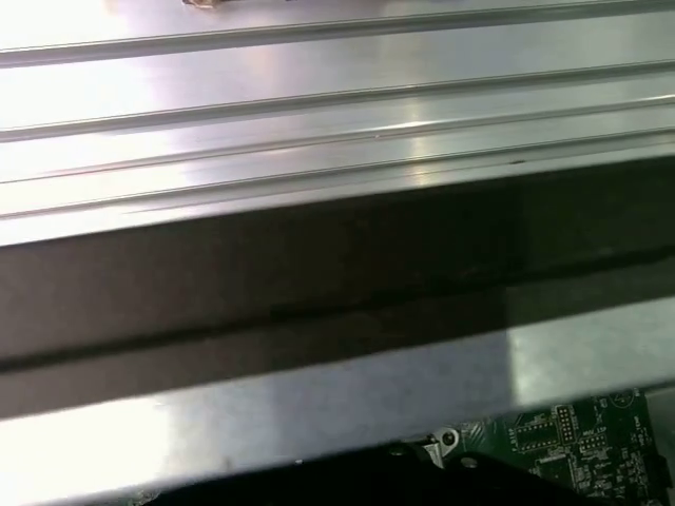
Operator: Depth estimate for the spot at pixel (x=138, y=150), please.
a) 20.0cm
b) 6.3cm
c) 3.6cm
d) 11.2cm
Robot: a
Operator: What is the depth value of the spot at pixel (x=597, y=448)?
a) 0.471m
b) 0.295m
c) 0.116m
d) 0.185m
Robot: d
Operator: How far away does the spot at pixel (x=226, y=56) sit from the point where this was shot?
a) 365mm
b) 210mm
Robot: b
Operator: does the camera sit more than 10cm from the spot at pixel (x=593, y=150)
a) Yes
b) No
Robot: a
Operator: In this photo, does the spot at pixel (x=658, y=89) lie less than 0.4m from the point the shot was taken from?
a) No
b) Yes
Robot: b
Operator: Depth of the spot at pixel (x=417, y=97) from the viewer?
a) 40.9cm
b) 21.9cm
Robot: b
